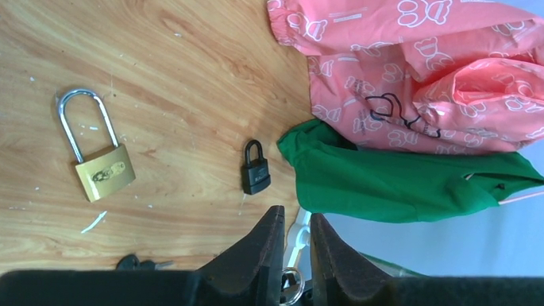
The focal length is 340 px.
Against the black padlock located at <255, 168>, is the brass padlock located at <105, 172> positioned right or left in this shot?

left

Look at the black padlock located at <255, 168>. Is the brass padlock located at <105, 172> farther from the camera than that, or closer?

closer

